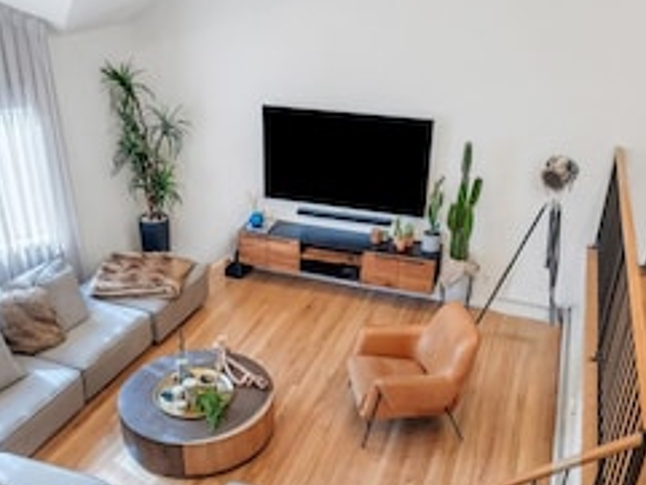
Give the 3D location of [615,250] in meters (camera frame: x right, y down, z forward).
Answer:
(1.79, 0.07, 4.31)

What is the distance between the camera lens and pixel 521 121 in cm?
544

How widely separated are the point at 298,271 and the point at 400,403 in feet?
7.62

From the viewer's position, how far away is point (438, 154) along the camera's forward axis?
5.75 meters

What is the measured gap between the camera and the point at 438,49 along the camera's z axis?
5.49 metres

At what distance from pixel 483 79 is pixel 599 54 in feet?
2.69

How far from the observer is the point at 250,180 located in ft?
21.2

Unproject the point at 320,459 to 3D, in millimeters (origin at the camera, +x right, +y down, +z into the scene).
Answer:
(-29, 1393, 4264)

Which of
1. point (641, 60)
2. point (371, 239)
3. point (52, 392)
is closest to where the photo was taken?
point (52, 392)

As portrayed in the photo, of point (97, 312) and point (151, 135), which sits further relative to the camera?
point (151, 135)

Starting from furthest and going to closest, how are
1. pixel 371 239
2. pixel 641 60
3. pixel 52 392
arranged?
pixel 371 239 > pixel 641 60 > pixel 52 392

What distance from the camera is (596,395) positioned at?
12.5ft

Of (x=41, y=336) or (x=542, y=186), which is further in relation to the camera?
(x=542, y=186)

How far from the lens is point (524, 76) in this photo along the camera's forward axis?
5321mm

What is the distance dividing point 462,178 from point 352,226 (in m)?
1.13

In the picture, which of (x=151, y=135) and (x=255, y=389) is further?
(x=151, y=135)

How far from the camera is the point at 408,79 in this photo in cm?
565

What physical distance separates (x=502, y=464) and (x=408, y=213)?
7.76 ft

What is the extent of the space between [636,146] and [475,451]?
2.59 metres

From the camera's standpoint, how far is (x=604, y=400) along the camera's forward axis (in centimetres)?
356

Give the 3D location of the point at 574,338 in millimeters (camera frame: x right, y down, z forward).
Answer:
(1902, 755, 5255)

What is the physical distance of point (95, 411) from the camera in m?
4.62

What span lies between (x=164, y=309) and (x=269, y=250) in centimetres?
127
